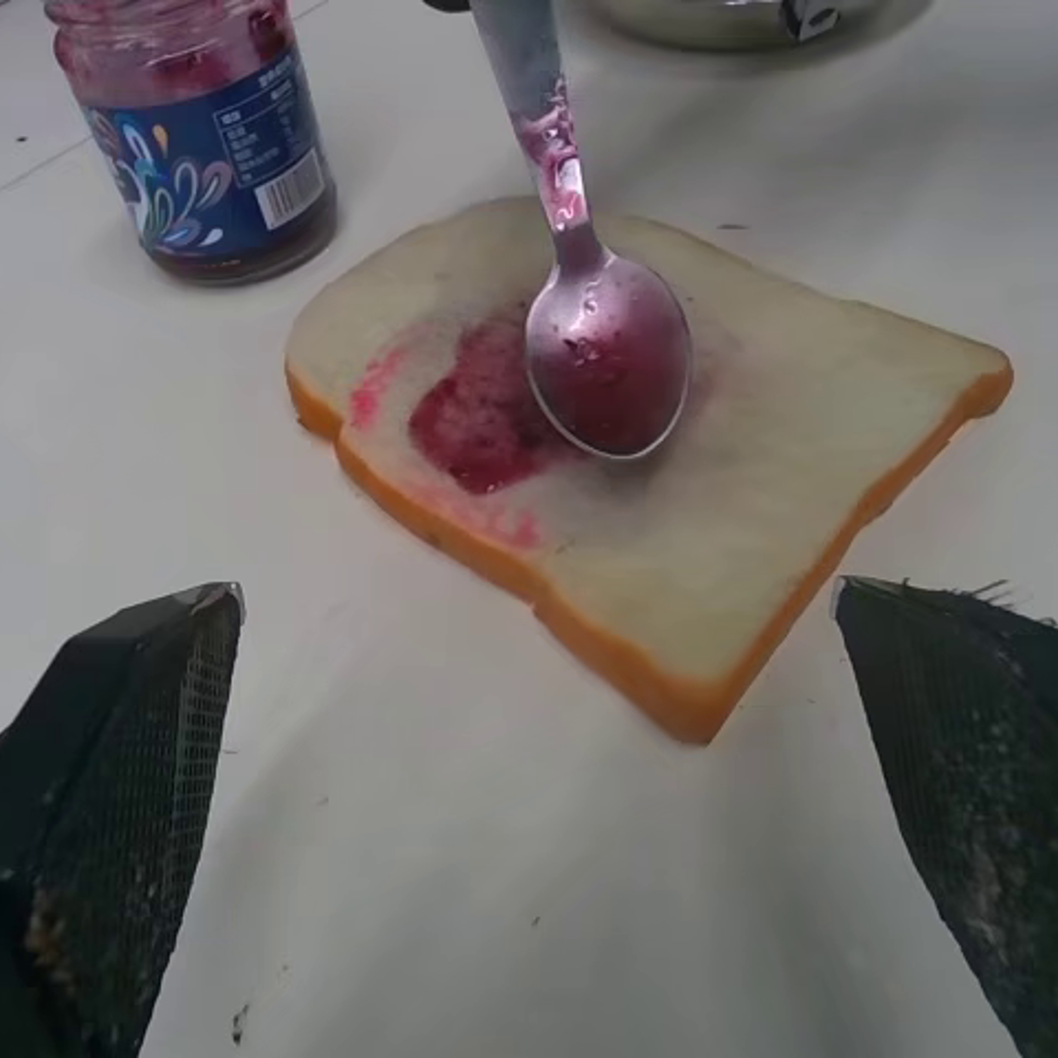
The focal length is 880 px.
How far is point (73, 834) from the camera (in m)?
0.062
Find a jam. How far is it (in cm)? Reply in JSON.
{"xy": [188, 87], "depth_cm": 20.4}
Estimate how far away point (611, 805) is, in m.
0.145
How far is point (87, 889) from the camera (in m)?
0.064
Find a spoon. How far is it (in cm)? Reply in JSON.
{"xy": [609, 347], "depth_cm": 15.0}
